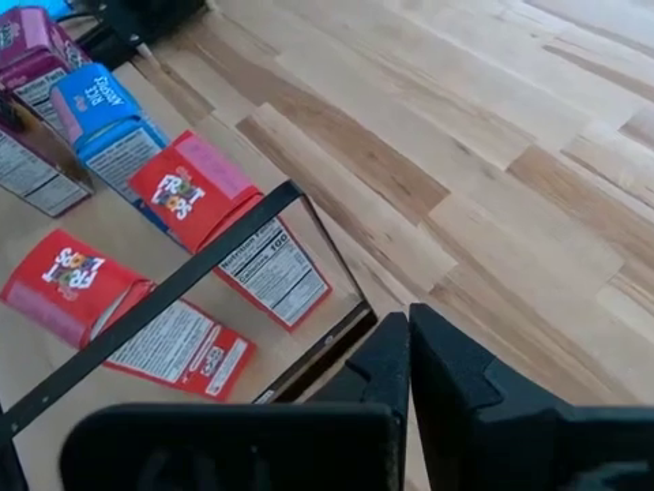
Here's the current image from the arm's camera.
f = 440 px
<question>Measure the spot at (3, 180) to the spot at (624, 192), straight line. Use cm. Say it as you would aloud.</question>
<answer>forty-nine centimetres</answer>
<question>Is it the spot at (169, 68) or the spot at (100, 325) that's farther from the camera?</question>
<answer>the spot at (169, 68)</answer>
<question>Under 80 centimetres from the camera, the spot at (360, 255)?</question>
<answer>yes</answer>
<question>How far is it from the spot at (169, 68) over to the spot at (360, 255)? Use cm. Say it as you would aloud.</question>
<answer>thirty-seven centimetres</answer>
<question>Straight-line distance, the spot at (100, 325) to the spot at (465, 100)? Use cm. Say it as you would aloud.</question>
<answer>thirty-six centimetres</answer>
<question>Distance of the spot at (624, 192) from the lens? Use cm. Say it as you would aloud.</question>
<answer>thirty-three centimetres</answer>
<question>the depth at the spot at (3, 180)? Use cm. Say it as you would aloud.</question>
<answer>thirty-seven centimetres</answer>
